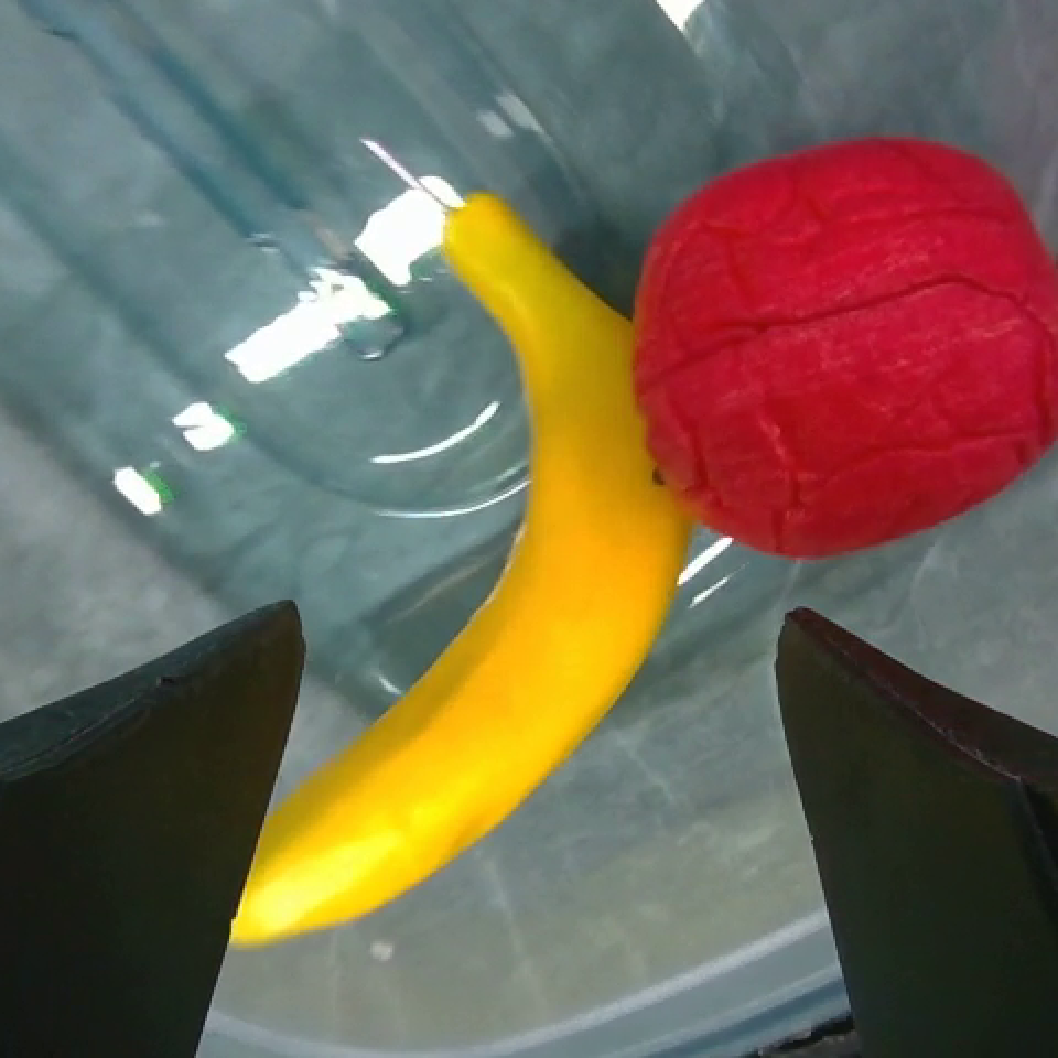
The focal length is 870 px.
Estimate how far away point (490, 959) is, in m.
0.269
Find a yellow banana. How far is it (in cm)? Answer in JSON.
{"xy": [543, 660], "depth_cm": 16.9}
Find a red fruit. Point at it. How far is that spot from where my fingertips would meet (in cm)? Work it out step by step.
Where the fingertips would meet: pixel (532, 632), depth ≈ 14.9 cm
Red fruit: pixel (858, 340), depth ≈ 11.6 cm
Ahead = object depth − fingertip depth = 11.6 − 14.9 = -3.3 cm
Right of the fingertips ≈ 4.5 cm
Down from the fingertips ≈ -4.3 cm
Straight-line distance = √(ahead² + right² + down²) = √((-3.3)² + 4.5² + (-4.3)²) = 7.0 cm
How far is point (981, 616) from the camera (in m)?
0.198
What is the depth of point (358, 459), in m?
0.205
